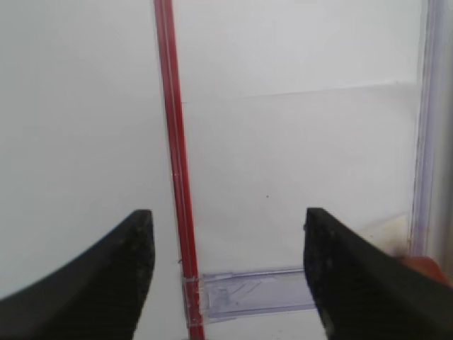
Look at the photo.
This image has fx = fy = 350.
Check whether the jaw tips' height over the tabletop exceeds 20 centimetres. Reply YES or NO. NO.
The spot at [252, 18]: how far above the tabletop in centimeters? 0.0 centimetres.
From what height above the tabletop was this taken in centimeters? 22.2 centimetres.
